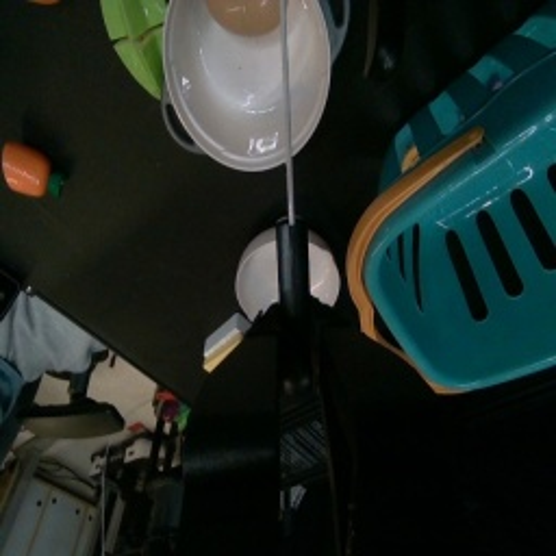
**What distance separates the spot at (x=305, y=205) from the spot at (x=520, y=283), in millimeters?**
208

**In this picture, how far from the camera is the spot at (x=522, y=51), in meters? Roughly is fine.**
0.22

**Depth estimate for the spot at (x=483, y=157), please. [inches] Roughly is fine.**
7

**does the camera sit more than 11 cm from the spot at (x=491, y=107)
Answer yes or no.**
Yes

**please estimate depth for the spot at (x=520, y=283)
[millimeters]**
307

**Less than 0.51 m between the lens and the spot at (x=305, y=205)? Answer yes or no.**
Yes

